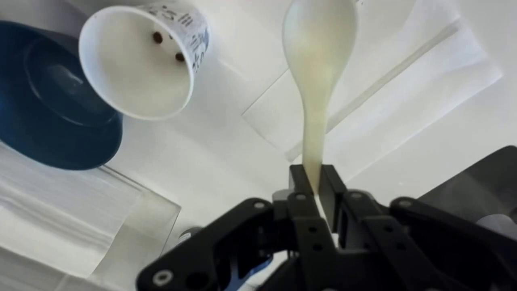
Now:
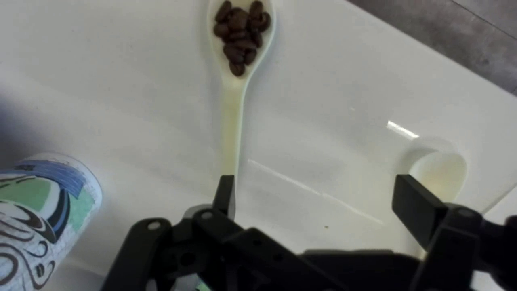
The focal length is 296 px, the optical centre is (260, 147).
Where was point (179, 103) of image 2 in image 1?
out of view
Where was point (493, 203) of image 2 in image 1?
out of view
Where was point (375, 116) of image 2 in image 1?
out of view
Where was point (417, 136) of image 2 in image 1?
out of view
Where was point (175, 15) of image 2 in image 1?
out of view
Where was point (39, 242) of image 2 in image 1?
out of view
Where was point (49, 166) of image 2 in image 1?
out of view
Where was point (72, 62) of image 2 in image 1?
out of view
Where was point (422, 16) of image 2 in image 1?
out of view
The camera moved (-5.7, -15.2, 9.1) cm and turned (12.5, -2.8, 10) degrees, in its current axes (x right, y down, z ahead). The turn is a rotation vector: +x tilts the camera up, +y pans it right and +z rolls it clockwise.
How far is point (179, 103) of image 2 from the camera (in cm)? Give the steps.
Match in image 1: out of view, so can't triangulate
Depth ≈ 18.8 cm
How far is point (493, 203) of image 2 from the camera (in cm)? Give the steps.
Match in image 1: out of view, so can't triangulate
Depth ≈ 20.3 cm
